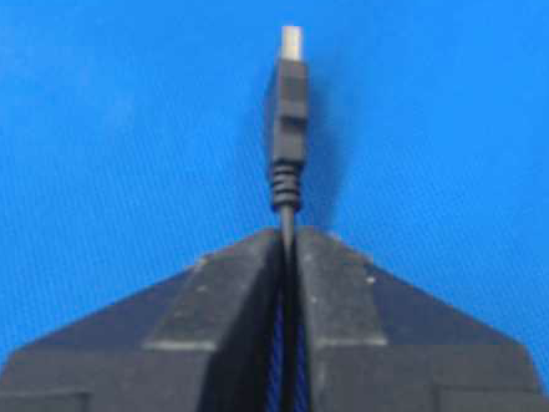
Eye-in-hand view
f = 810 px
Q1. Estimate the distance from the camera to the spot at pixel (161, 220). Answer in a sentence.
A1. It's roughly 152 mm from the lens.

Q2. How far off is the spot at pixel (529, 315) from whoever took this picture? Answer in a sentence.
A2. I'd estimate 142 mm.

Q3. How far are the spot at pixel (486, 281) and the spot at pixel (529, 315) from each other? Tell me briefly.
A3. Close to 10 mm.

